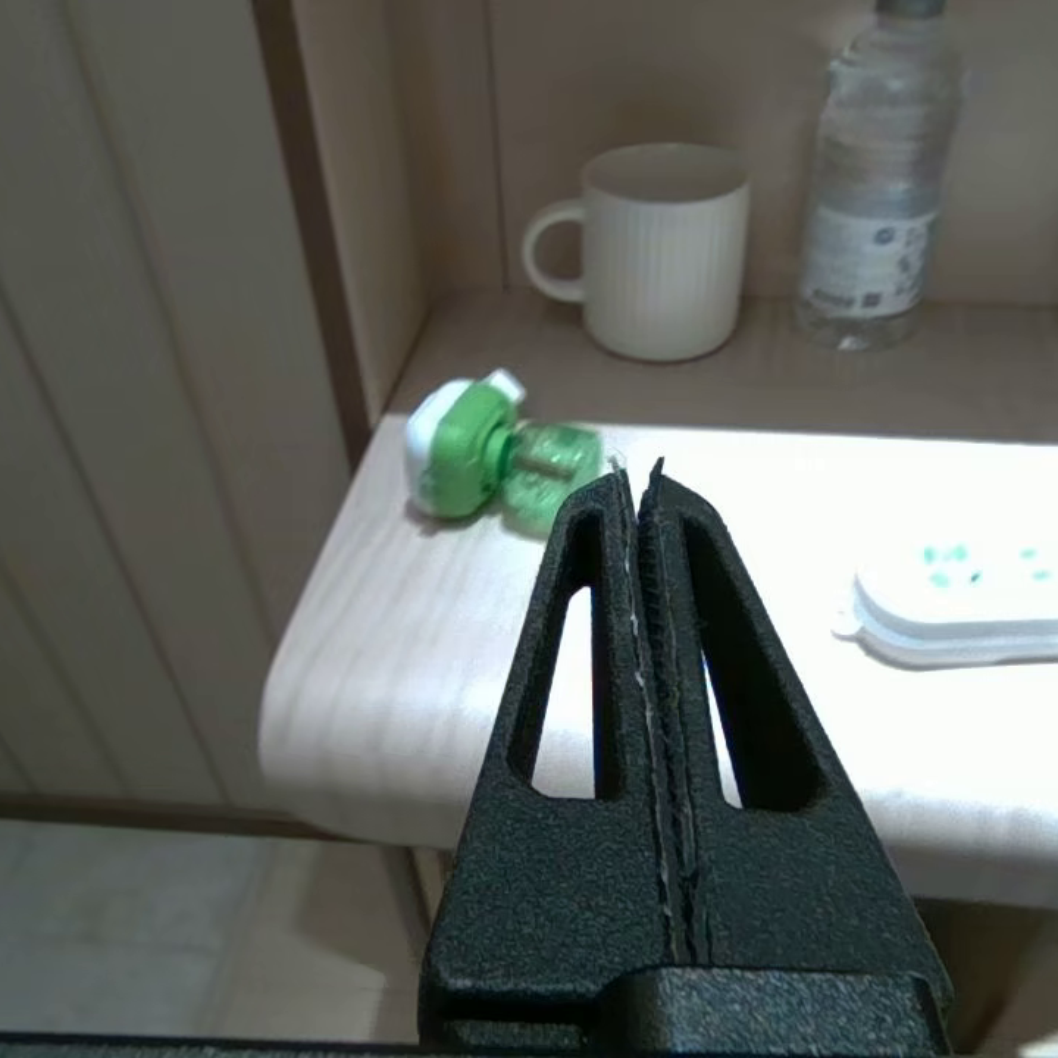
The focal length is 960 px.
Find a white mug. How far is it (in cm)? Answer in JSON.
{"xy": [661, 207], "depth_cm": 48.5}
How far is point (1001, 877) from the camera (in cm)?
35.6
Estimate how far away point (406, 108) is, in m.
0.522
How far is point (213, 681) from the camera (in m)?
1.012
